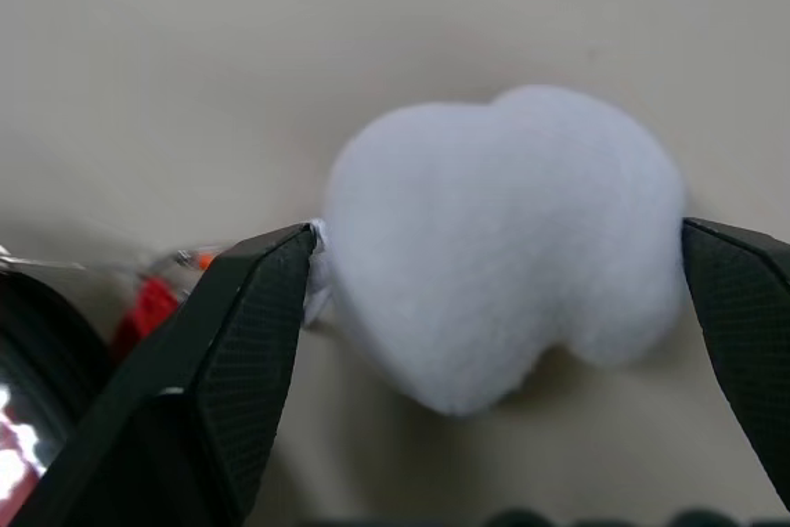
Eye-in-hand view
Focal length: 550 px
[INFO] the white pom-pom_width: 6 centimeters
[INFO] the white pom-pom depth (from camera): 8 centimeters
